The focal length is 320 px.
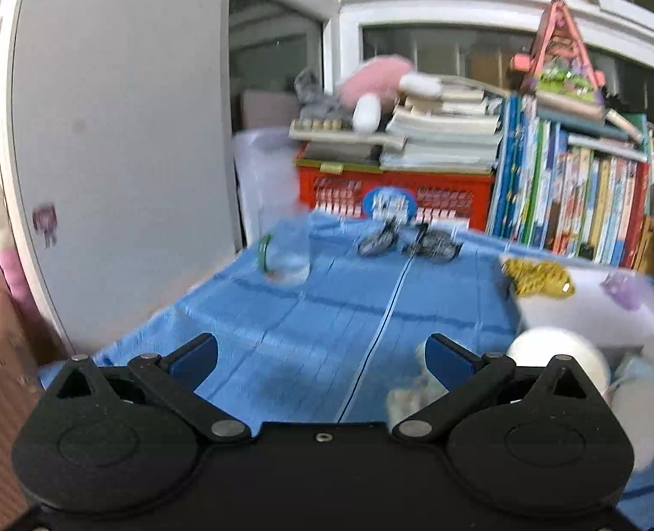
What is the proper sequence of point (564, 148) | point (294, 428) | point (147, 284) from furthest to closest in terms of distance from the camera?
point (564, 148) > point (147, 284) > point (294, 428)

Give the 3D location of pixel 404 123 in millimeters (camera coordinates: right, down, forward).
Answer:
(136, -245, 505)

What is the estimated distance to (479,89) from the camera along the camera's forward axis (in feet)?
1.518

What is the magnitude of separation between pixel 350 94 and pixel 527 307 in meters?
0.463

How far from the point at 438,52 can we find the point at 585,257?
2.079ft

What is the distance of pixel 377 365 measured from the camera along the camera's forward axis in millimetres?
292

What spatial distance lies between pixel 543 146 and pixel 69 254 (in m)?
0.725

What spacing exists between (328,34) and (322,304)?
0.680m

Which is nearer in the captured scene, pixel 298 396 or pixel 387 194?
pixel 298 396

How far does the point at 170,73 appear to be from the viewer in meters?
0.308

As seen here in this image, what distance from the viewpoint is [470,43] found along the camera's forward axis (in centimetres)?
62.1

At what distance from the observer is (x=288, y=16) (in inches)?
20.88

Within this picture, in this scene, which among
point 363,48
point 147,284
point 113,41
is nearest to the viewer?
point 113,41

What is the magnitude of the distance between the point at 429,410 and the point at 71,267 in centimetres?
34.6

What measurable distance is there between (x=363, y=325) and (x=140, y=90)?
37.6 centimetres

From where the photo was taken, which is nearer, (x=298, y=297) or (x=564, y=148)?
(x=298, y=297)

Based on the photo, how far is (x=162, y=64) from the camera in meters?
0.292

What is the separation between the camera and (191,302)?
0.382 m

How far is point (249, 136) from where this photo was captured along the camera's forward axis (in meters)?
0.498

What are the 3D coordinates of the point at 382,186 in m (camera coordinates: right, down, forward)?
(0.104, -0.146, 0.579)

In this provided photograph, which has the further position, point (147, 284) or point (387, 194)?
point (387, 194)

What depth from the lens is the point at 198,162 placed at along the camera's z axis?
0.394 m

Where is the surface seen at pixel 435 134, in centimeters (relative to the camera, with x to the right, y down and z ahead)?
(18.7, -22.3, 49.2)
